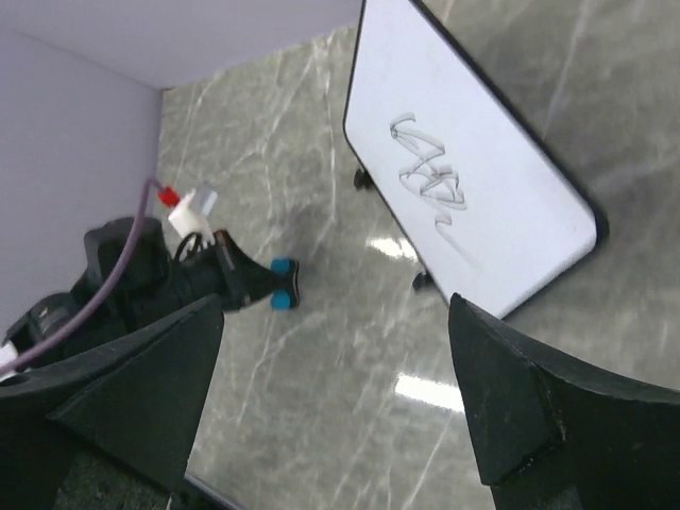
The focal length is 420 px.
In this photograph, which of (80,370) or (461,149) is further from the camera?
(461,149)

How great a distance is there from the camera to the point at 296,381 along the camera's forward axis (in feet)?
1.890

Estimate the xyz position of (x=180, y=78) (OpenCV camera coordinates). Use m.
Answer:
(-0.322, -0.335, 0.792)

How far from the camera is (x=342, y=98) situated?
1.820 feet

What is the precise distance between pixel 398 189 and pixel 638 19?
0.254 metres

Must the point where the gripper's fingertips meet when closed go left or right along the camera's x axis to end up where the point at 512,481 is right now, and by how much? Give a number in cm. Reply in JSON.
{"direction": "right", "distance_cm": 4.1}

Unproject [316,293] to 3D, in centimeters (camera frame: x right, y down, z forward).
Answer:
(-4.4, 5.5, 56.3)

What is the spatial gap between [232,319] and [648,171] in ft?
1.872

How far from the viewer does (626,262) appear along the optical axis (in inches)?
13.97

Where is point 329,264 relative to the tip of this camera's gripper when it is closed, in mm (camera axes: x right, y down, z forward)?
(-19, -4, 402)

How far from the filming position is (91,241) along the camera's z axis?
1.254 ft

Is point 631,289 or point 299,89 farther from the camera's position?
point 299,89

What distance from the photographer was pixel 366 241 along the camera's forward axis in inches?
20.46

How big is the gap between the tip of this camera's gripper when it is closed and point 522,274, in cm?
21.0

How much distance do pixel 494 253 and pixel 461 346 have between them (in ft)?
0.721

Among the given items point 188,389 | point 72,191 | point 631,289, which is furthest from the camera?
point 72,191

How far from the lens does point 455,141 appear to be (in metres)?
0.328

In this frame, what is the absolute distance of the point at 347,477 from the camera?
51.5 cm

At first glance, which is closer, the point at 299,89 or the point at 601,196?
the point at 601,196

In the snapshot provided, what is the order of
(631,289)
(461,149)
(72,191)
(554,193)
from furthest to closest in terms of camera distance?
(72,191) > (631,289) > (461,149) > (554,193)

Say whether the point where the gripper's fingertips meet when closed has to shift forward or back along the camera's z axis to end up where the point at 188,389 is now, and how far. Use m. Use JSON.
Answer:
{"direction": "back", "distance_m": 0.032}

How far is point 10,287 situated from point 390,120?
0.694 meters

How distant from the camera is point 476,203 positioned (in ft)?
1.087

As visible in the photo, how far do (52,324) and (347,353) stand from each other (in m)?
0.314

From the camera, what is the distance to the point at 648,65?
35.3 cm

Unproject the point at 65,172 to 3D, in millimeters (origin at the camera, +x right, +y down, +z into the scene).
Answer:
(-510, -145, 743)

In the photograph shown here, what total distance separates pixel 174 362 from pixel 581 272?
1.215 ft
